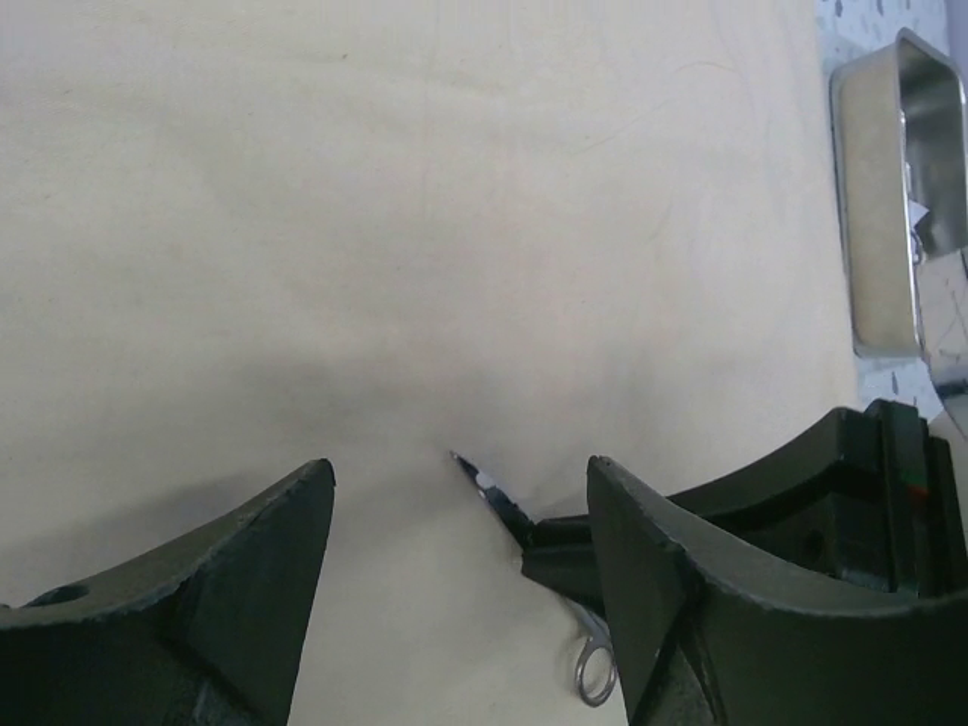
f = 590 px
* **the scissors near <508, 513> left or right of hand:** Right
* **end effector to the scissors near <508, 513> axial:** 3.0 centimetres
